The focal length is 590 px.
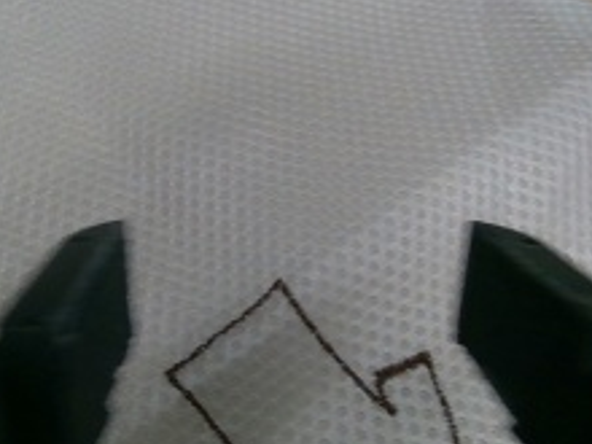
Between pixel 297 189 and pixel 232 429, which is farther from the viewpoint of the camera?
pixel 297 189

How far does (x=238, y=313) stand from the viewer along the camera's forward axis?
0.145 meters

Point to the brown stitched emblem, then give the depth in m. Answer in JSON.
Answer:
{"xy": [308, 421], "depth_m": 0.136}

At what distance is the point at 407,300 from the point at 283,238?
0.116 feet

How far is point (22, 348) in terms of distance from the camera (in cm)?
6.5

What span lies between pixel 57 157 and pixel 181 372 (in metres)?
0.069

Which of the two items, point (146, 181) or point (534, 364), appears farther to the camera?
point (146, 181)

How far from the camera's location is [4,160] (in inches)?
6.06

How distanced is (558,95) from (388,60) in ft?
0.165

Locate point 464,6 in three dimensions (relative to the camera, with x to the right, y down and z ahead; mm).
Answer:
(54, -70, 196)

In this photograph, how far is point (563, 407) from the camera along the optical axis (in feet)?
0.253

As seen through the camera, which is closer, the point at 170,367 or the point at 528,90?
the point at 170,367

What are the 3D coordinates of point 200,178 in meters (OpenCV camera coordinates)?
(-0.026, -0.012, 0.159)

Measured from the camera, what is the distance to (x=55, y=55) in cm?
17.1

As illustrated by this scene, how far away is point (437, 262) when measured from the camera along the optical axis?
0.517 feet

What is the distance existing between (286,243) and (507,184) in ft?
0.209

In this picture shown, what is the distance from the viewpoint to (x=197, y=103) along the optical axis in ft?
0.558

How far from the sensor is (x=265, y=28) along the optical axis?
0.185 m
